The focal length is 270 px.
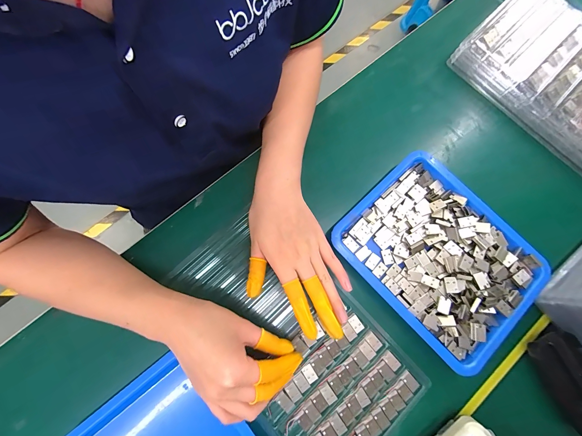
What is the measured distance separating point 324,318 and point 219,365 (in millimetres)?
108

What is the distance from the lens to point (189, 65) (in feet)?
0.61

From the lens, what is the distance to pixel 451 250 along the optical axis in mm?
315

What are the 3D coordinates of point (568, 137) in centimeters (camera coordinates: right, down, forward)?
(36.9, -10.7, 35.3)

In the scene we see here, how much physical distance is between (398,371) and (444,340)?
6.2 centimetres

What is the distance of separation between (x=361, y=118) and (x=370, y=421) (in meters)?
0.38

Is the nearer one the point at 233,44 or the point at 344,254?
the point at 233,44

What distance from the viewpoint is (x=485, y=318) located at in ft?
0.97

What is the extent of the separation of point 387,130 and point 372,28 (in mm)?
1322

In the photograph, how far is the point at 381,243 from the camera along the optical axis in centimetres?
32.8

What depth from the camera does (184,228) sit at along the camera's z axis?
33.1 centimetres

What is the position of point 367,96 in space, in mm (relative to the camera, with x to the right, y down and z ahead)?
(110, -176, 386)

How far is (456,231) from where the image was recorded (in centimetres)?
31.6

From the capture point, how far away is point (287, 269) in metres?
0.28

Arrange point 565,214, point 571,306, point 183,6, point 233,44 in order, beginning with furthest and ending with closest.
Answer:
point 565,214
point 571,306
point 233,44
point 183,6

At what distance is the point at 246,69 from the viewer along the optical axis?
222 millimetres

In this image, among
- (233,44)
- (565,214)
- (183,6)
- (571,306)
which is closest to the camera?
(183,6)

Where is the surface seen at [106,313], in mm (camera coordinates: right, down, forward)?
(-179, 93, 259)

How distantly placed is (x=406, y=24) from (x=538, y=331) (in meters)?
1.55

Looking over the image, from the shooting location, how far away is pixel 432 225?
32.3 centimetres

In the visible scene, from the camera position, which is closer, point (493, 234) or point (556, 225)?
point (493, 234)

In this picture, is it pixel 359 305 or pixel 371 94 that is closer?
pixel 359 305

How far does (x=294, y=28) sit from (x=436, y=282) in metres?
0.31
